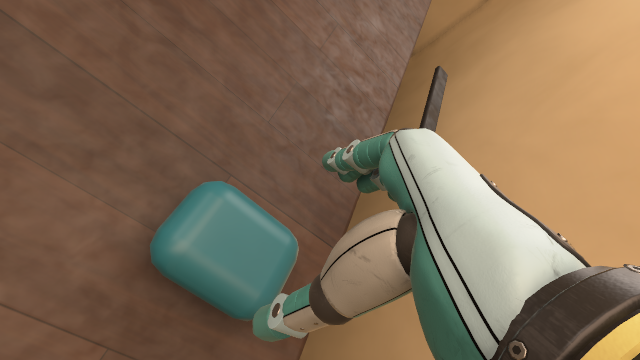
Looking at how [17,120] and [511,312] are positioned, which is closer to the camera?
[511,312]

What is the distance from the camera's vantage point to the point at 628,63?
83.2cm

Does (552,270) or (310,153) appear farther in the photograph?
(310,153)

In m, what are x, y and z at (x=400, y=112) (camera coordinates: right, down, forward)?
(0.502, -0.421, 1.819)

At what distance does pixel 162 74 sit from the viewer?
0.449 m

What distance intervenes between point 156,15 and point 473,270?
1.892ft

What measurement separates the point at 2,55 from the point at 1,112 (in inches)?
2.90

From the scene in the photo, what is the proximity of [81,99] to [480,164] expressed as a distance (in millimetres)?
1092

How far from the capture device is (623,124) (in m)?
0.739

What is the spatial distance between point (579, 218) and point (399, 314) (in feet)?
1.750

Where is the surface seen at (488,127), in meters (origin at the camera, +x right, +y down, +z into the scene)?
(0.644, -0.201, 1.116)

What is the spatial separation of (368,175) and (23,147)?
392 mm

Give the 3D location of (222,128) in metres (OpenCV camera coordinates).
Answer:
(-0.161, -0.085, 0.482)

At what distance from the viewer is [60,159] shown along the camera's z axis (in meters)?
0.349

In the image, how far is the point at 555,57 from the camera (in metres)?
1.072

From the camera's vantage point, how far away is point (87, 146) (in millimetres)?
368

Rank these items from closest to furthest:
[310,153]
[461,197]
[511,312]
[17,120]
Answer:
[511,312], [461,197], [17,120], [310,153]

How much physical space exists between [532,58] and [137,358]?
151.6 centimetres

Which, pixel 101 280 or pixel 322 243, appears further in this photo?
pixel 322 243

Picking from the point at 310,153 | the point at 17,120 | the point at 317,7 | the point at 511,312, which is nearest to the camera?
the point at 511,312

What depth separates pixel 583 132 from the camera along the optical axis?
0.808 metres

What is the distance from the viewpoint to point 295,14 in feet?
2.182

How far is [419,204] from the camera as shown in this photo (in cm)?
9.6
